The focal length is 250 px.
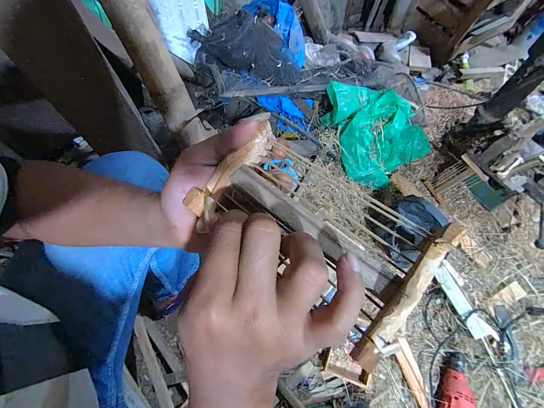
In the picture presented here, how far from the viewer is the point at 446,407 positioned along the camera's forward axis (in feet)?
2.066

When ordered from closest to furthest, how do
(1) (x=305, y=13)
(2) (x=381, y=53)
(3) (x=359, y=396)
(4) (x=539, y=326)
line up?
(3) (x=359, y=396) < (4) (x=539, y=326) < (1) (x=305, y=13) < (2) (x=381, y=53)

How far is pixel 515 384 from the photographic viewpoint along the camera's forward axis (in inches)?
26.34

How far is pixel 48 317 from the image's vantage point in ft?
1.044

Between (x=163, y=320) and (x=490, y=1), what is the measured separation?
1.704 m

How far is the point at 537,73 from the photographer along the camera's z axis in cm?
65.3

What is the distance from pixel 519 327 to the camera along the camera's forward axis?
728 millimetres

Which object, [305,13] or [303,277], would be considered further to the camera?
[305,13]

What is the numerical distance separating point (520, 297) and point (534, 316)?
56 millimetres

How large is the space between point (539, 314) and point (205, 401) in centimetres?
103.7

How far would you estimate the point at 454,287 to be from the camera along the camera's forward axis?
74.3 centimetres

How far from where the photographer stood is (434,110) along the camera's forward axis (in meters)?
1.043

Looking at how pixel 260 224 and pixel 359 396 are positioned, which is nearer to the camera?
pixel 260 224

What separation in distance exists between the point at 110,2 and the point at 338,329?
0.625m

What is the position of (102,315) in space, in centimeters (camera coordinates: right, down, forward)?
(-27.5, 18.1, 40.6)

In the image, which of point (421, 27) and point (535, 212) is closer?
point (535, 212)

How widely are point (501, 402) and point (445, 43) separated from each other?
144.6cm

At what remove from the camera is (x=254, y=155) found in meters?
0.215

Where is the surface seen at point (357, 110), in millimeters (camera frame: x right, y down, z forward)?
(288, -314, 840)

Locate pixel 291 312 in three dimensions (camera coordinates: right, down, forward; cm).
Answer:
(1.0, 5.7, 13.2)

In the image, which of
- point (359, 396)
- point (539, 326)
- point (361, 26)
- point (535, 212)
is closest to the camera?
point (359, 396)

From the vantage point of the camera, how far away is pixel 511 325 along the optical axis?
723 millimetres

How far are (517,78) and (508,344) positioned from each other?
2.426 ft
